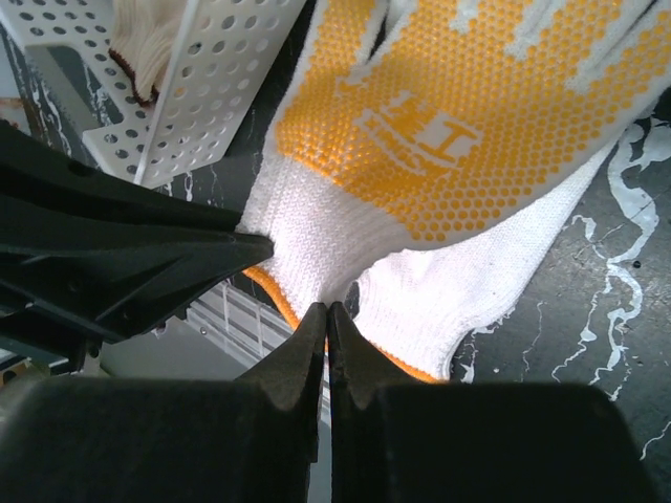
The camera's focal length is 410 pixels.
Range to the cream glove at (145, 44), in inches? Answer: 10.8
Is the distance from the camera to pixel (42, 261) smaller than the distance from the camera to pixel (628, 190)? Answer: yes
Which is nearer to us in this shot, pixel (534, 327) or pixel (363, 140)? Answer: pixel (363, 140)
